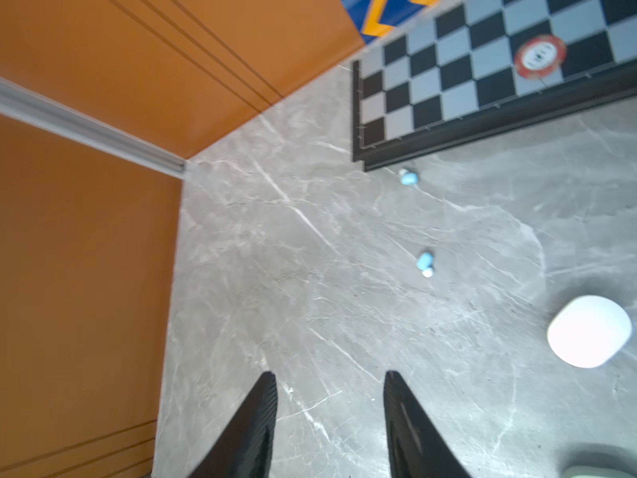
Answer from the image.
How far into the scene is pixel <580, 80>, counting from the camera?
[A] 232 mm
[B] 114 mm
[C] 966 mm
[D] 473 mm
Answer:
A
Which of the two, pixel <85, 67> or pixel <392, 137>, is further from the camera?
[A] pixel <85, 67>
[B] pixel <392, 137>
Answer:
A
Compute the norm of the vector from pixel <550, 58> to pixel <580, 80>.
[A] 36 mm
[B] 17 mm
Answer:
A
